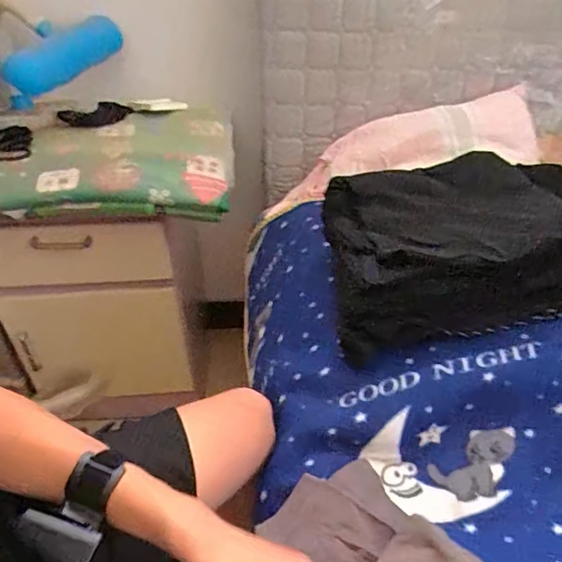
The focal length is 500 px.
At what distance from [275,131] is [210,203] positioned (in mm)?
372

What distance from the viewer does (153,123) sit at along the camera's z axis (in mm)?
1106

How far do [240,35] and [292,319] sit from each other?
0.82 m

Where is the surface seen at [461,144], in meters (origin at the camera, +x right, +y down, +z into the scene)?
(0.379, -0.279, 1.076)

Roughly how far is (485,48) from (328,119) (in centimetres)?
38.2

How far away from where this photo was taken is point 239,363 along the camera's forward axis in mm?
1425

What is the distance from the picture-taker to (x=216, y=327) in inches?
60.46

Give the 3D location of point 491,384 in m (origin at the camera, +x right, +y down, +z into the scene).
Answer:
(0.253, 0.125, 0.582)

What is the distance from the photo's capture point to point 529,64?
1183mm

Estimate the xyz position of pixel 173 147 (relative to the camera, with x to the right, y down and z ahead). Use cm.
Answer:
(-21.3, -26.0, 104.1)

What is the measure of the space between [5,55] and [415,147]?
35.18 inches

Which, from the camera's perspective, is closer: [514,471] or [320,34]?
[514,471]

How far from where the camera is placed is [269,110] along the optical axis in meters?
1.22

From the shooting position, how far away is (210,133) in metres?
1.07

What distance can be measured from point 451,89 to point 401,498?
1003 mm

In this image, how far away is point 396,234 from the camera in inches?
27.22

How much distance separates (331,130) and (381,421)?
0.75 meters

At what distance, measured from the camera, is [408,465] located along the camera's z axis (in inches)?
22.76

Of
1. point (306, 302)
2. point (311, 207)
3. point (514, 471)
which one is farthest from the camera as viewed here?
point (311, 207)

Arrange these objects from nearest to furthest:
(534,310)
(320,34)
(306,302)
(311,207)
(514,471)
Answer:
(514,471), (534,310), (306,302), (311,207), (320,34)

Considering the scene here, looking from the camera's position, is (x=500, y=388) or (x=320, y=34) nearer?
(x=500, y=388)

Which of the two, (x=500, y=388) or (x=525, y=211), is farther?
(x=525, y=211)

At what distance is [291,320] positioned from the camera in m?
0.80
